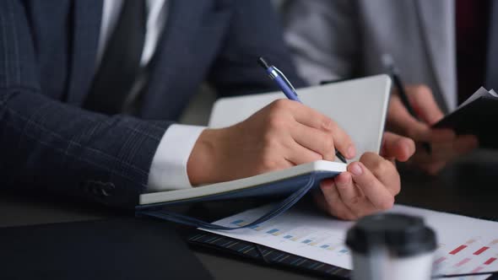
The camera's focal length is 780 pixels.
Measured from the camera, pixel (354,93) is 28.3 in away.
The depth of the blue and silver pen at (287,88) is 26.4 in.
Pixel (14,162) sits 27.9 in from the camera.
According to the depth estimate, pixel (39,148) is 27.4 in from the camera.
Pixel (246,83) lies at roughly 39.6 in from the camera.
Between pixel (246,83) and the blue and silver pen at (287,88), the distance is 13.3 in.
